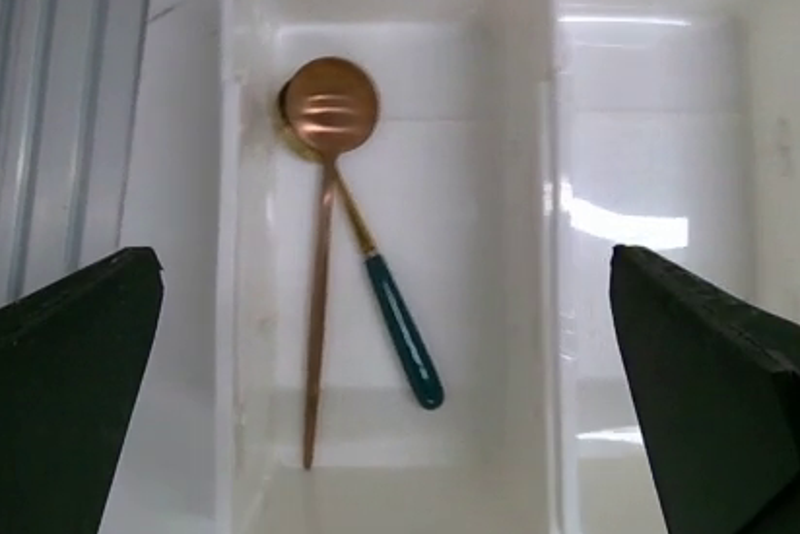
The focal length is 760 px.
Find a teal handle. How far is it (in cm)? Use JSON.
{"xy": [402, 334], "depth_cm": 39.0}
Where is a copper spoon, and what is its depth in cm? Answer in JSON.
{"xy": [317, 286], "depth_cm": 39.7}
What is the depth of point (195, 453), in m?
0.397
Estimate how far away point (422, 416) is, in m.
0.396
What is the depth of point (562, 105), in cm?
31.9
